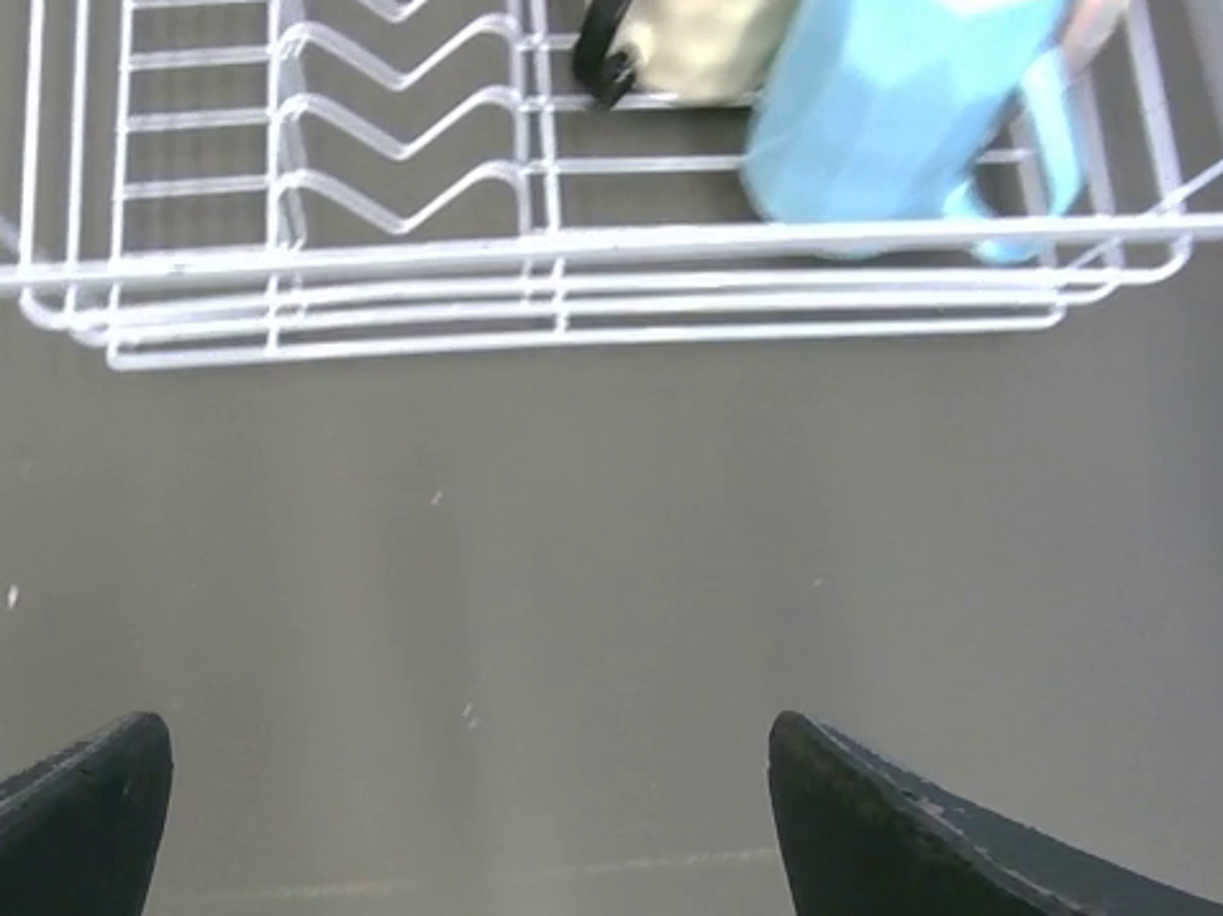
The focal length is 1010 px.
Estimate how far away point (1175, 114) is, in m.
0.423
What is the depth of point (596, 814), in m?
0.367
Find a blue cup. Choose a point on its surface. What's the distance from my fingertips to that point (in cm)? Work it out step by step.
Where the fingertips would meet: pixel (466, 732), depth ≈ 14.9 cm
Blue cup: pixel (898, 73), depth ≈ 30.7 cm
Ahead = object depth - fingertip depth = 30.7 - 14.9 = 15.8 cm
Right of the fingertips ≈ 12.9 cm
Down from the fingertips ≈ -18.1 cm
Distance = √(ahead² + right² + down²) = √(15.8² + 12.9² + (-18.1)²) = 27.3 cm
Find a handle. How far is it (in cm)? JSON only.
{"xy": [1042, 88], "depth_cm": 32.0}
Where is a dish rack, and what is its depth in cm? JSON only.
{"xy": [203, 165], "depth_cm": 42.0}
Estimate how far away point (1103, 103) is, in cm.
42.5
